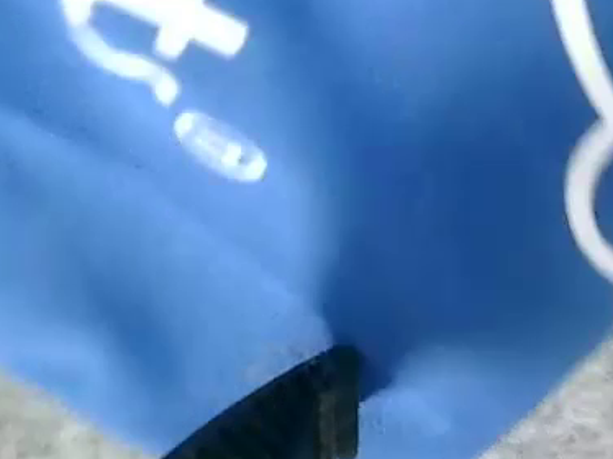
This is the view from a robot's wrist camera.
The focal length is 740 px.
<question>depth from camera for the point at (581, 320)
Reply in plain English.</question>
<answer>The point at (581, 320) appears at a camera distance of 145 mm.</answer>
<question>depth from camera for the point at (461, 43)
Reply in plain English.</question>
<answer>The point at (461, 43) appears at a camera distance of 109 mm.</answer>
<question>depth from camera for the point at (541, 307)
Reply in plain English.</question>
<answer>The point at (541, 307) appears at a camera distance of 141 mm.</answer>
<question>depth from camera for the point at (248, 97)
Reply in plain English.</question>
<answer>The point at (248, 97) appears at a camera distance of 124 mm.</answer>
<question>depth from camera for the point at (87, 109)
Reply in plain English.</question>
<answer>The point at (87, 109) appears at a camera distance of 127 mm.</answer>
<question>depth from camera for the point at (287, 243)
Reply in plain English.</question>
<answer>The point at (287, 243) appears at a camera distance of 137 mm.</answer>
